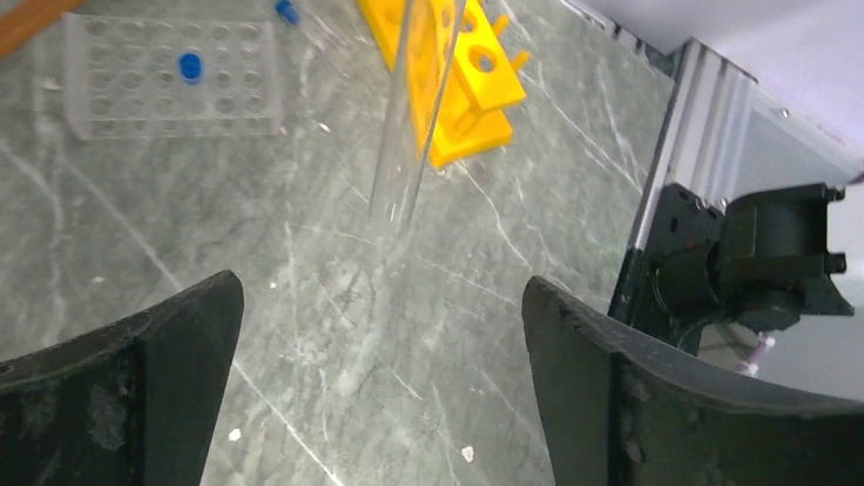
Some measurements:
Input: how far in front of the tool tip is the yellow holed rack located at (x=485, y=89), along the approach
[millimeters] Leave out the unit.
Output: 204
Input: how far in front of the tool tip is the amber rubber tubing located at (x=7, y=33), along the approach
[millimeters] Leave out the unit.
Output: 215
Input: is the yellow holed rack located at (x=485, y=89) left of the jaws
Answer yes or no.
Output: no
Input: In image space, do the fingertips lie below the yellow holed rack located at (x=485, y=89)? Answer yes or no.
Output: yes
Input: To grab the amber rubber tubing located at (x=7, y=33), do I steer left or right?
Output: left
